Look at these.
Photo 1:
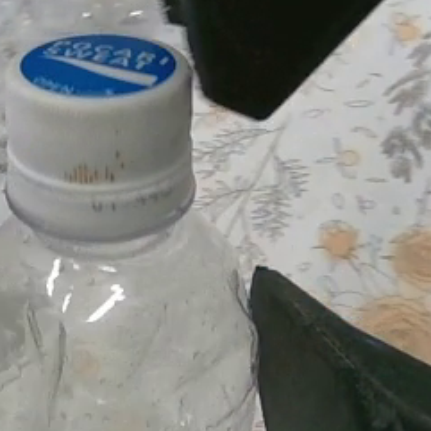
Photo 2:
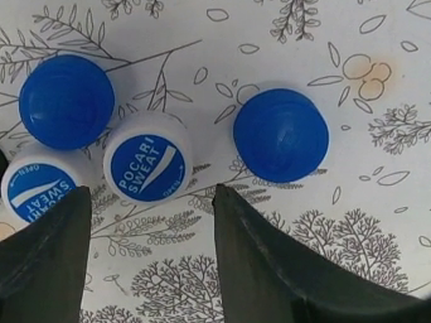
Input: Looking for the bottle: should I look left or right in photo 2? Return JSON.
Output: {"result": "left"}
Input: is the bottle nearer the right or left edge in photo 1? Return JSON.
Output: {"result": "left"}
